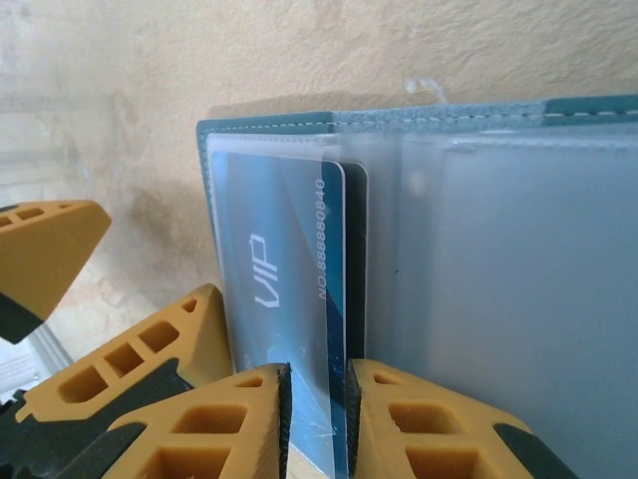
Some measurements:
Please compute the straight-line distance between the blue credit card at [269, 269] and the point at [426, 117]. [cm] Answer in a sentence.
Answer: The vector from the blue credit card at [269, 269] to the point at [426, 117] has a length of 5.4 centimeters.
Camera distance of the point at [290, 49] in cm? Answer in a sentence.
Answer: The distance from the camera to the point at [290, 49] is 9.9 centimeters.
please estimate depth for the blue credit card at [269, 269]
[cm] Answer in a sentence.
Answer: Along the camera's viewing axis, the blue credit card at [269, 269] is 10.4 centimeters out.
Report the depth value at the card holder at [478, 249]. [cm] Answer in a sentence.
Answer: From where the picture was taken, the card holder at [478, 249] is about 7.0 centimeters away.
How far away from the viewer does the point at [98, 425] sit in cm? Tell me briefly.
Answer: The point at [98, 425] sits 9.5 centimeters from the camera.
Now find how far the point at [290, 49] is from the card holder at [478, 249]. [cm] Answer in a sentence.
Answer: The direct distance between the card holder at [478, 249] and the point at [290, 49] works out to 6.8 centimeters.
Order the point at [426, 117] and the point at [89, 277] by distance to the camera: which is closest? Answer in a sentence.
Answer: In the depth comparison of the point at [426, 117] and the point at [89, 277], the closer one is the point at [426, 117].
